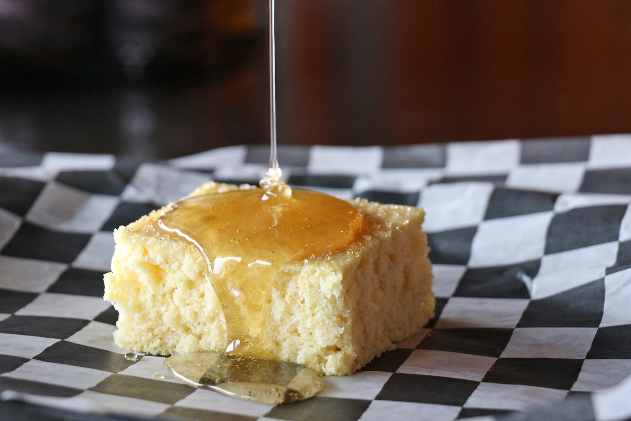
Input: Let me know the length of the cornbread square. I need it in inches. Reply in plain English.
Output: Around 3.1 inches long.
